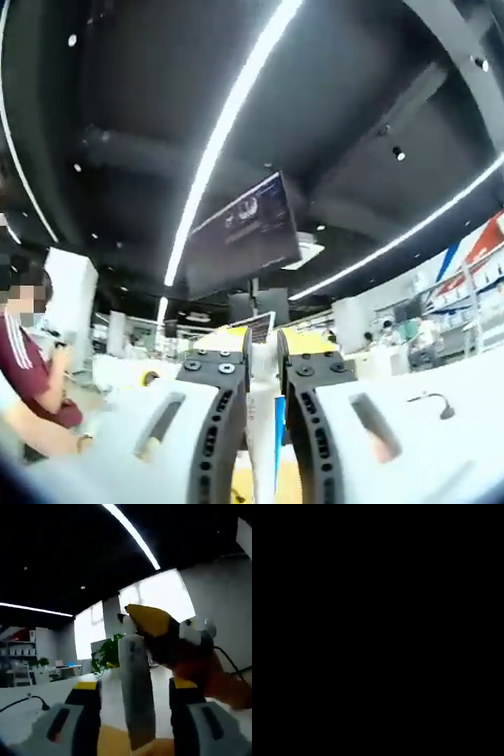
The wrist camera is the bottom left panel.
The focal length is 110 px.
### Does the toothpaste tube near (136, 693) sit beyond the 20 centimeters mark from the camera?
No.

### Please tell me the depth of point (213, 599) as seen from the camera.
Approximately 68.2 inches.

